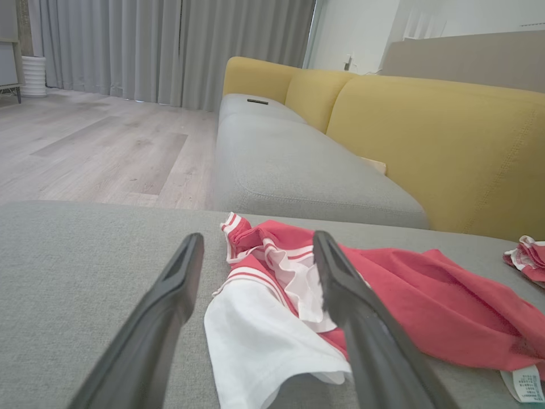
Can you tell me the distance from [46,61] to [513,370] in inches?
169.79

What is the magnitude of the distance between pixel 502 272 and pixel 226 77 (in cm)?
279.7

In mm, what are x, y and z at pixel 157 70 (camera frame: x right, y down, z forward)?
(-1369, -1597, 3270)

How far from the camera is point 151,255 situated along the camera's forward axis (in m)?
0.31

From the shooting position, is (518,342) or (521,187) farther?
(521,187)

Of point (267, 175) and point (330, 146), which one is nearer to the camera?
point (267, 175)

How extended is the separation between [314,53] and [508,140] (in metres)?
2.86

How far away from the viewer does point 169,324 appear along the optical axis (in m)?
0.07

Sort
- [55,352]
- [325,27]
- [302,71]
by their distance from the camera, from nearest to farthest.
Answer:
[55,352] < [302,71] < [325,27]

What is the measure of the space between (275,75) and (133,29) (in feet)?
5.85

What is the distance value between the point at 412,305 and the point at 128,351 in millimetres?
245

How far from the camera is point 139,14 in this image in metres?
2.99

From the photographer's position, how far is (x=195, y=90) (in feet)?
11.28

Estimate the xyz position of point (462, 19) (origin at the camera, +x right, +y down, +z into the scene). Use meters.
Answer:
(1.019, -0.998, 1.533)

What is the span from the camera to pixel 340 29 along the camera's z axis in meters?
2.47

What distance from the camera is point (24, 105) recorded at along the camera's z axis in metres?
2.18

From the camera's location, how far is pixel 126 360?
0.06 metres

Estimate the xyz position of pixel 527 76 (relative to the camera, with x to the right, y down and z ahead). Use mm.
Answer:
(817, -410, 912)

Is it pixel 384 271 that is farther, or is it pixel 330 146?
pixel 330 146

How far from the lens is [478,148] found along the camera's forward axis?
2.339ft

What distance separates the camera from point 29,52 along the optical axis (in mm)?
2458

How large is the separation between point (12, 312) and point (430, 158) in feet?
3.21

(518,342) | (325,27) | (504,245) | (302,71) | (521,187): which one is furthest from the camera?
(325,27)
